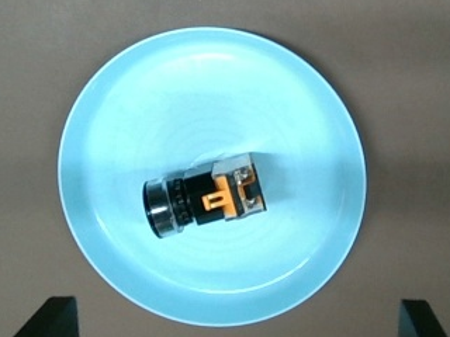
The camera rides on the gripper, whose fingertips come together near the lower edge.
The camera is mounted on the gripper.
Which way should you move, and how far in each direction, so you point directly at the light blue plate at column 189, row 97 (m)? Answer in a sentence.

The end effector points straight at the light blue plate after shifting 0.040 metres left and 0.064 metres up.

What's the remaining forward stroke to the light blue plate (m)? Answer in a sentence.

The approach depth from the fingertips to the light blue plate is about 0.168 metres.

